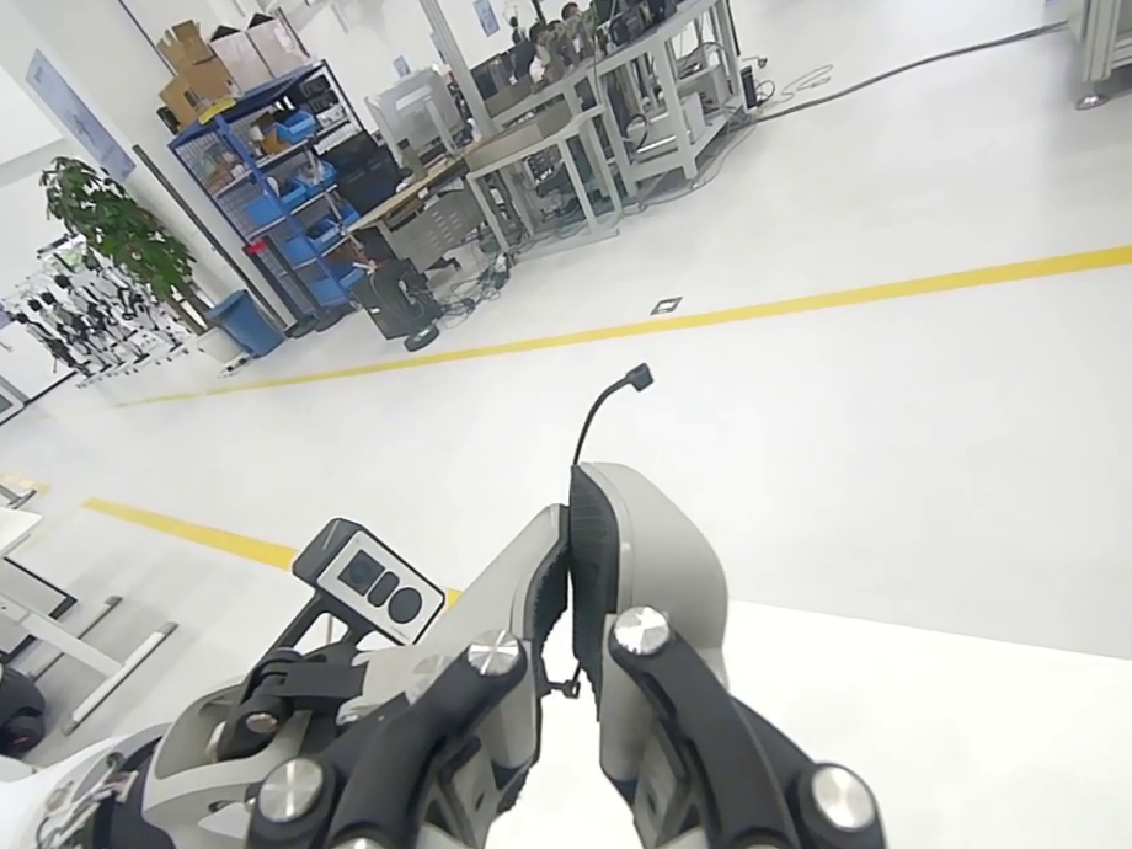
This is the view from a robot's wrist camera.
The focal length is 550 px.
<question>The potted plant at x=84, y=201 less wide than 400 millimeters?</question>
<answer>no</answer>
